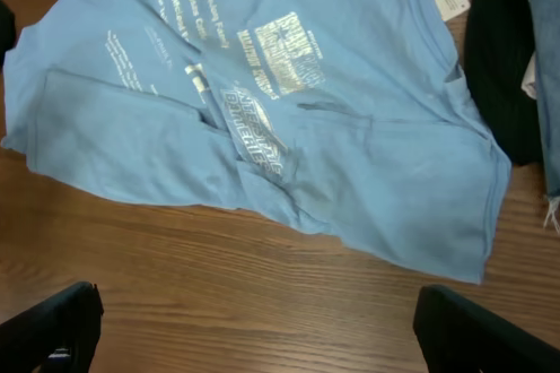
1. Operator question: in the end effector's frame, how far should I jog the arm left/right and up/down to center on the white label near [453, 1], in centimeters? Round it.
Right by 18 centimeters, up by 7 centimeters
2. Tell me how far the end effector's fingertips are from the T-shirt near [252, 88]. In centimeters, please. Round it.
Around 34 centimeters
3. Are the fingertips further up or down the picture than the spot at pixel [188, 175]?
Down
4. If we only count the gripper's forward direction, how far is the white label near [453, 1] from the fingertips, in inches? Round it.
Around 11 inches
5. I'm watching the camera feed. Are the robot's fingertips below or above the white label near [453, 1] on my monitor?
Below
